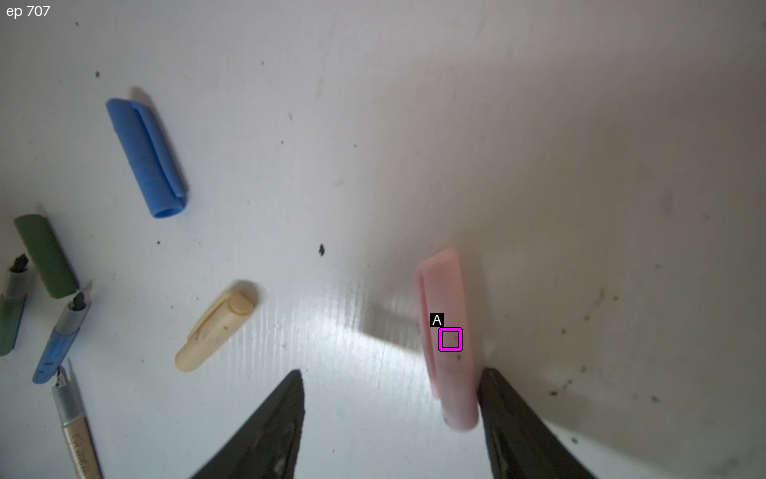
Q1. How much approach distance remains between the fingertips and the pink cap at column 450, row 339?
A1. About 0.009 meters

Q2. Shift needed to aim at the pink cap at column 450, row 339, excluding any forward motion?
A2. 0.022 meters to the right and 0.011 meters up

